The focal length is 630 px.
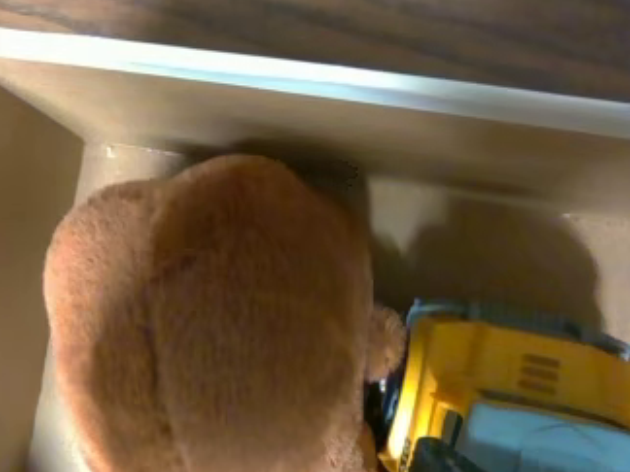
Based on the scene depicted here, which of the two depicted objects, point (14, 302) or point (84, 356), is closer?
point (84, 356)

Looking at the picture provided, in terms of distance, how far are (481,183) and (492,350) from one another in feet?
0.173

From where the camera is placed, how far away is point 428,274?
0.680ft

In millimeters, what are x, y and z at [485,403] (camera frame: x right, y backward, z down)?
(35, -140, 35)

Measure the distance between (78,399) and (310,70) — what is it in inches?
3.15

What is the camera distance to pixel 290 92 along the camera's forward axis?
11.4 centimetres

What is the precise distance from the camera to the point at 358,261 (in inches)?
5.92

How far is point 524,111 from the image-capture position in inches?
4.54

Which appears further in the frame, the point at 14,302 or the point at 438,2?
the point at 438,2

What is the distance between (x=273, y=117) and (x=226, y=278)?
0.120 feet

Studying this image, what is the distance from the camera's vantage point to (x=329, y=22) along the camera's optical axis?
21.6 cm

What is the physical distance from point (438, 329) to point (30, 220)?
0.375ft

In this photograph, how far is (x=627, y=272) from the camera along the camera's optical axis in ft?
0.685

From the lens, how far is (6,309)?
16.3 centimetres

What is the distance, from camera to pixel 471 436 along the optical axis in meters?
0.135

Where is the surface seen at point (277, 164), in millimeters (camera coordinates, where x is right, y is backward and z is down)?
(-9, -150, -17)

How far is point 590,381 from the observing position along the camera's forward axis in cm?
15.3

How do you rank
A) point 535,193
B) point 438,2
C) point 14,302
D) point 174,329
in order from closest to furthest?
1. point 174,329
2. point 14,302
3. point 535,193
4. point 438,2

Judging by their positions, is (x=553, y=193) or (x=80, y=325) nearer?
(x=80, y=325)

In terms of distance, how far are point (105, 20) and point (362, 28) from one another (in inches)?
3.46

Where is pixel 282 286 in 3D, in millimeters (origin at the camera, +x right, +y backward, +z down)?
(-7, -130, 10)

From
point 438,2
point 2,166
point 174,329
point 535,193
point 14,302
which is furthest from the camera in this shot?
point 438,2

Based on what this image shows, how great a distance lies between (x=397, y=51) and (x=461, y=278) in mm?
76
